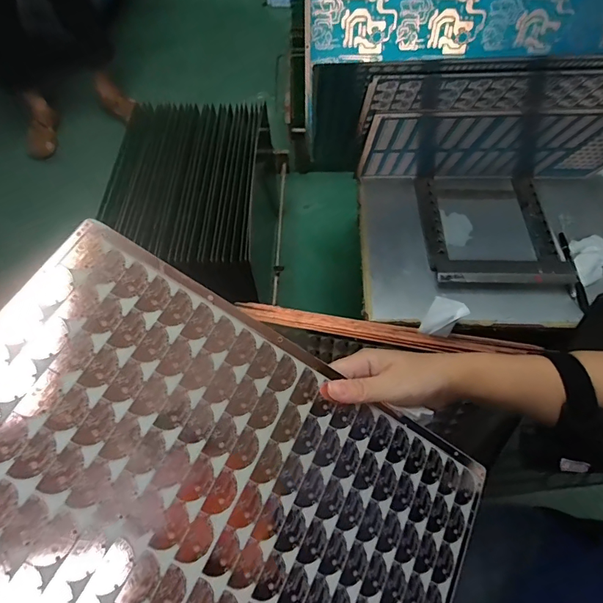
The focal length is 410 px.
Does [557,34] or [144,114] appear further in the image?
[144,114]

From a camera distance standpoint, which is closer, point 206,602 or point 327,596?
point 206,602

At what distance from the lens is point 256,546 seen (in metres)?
0.298

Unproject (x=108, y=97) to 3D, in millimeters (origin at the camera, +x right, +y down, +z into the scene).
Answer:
(-686, -728, 1478)

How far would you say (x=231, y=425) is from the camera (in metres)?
0.315

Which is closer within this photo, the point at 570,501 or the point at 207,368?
the point at 207,368

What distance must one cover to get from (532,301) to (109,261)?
0.563 meters

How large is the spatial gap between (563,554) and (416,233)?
1.531 feet

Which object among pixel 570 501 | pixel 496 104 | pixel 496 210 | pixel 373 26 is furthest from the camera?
pixel 570 501

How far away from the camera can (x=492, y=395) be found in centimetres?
34.7

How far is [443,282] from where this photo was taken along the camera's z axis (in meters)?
0.595

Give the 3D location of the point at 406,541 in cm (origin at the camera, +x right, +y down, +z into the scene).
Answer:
(8.6, 19.8, 34.2)

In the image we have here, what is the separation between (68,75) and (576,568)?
1.785 metres

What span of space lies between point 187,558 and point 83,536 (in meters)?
0.068

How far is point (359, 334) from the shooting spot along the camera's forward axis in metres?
0.580

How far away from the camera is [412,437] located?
0.369 m

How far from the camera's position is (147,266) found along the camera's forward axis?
32.7 cm

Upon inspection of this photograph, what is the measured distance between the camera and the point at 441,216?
683 millimetres

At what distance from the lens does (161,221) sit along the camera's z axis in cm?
85.5

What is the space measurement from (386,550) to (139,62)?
2093 mm

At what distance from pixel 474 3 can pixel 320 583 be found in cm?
70.7

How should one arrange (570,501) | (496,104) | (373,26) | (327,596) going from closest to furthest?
1. (327,596)
2. (496,104)
3. (373,26)
4. (570,501)

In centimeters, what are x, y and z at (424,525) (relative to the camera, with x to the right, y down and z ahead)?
(10.4, 19.0, 35.2)
